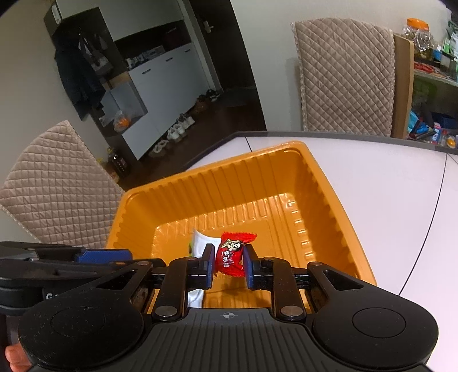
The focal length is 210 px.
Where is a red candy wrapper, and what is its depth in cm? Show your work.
Pixel: (233, 253)
Opposite edges: (227, 275), (240, 232)
Size in pixels = sqrt((240 - 227)^2 + (275 - 232)^2) = 45 px
Real size ≈ 3.2 cm
Depth = focal length * real size / size in pixels = 210 * 3.2 / 45 = 14.9 cm
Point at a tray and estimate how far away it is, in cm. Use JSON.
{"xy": [338, 212], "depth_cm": 17.9}
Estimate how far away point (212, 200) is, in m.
0.304
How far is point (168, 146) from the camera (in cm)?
212.7
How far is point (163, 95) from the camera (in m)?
2.092
